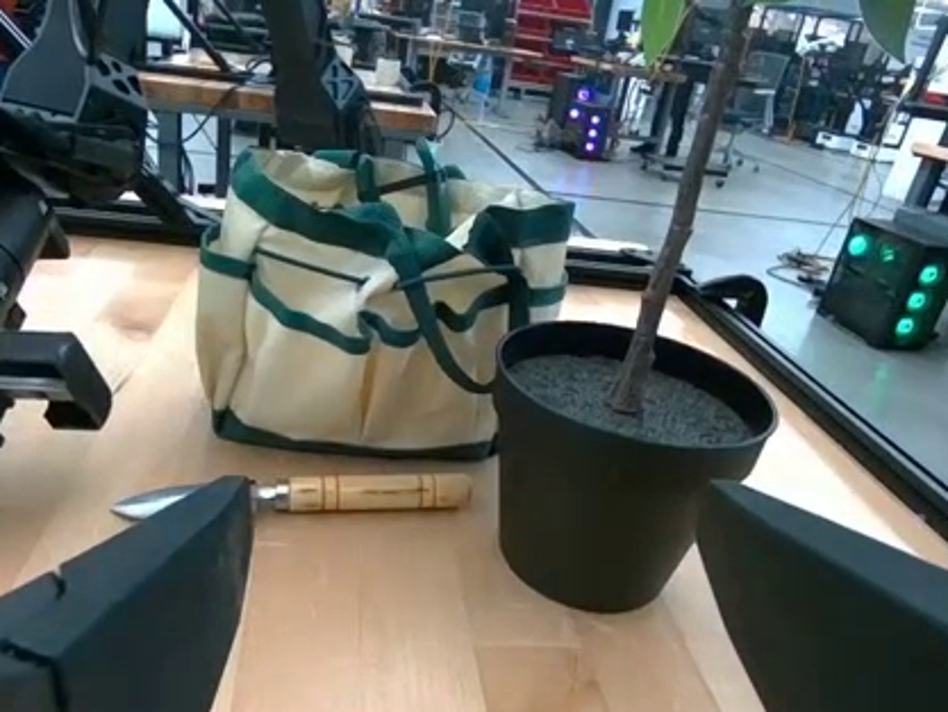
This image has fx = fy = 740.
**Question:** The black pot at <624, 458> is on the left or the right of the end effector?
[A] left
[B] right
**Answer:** B

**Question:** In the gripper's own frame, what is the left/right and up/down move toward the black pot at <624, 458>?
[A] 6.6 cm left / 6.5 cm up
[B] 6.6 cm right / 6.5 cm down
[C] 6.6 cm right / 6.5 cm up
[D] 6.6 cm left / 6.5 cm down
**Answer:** B

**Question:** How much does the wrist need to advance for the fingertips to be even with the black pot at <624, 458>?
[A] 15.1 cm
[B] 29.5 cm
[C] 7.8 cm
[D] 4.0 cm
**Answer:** A

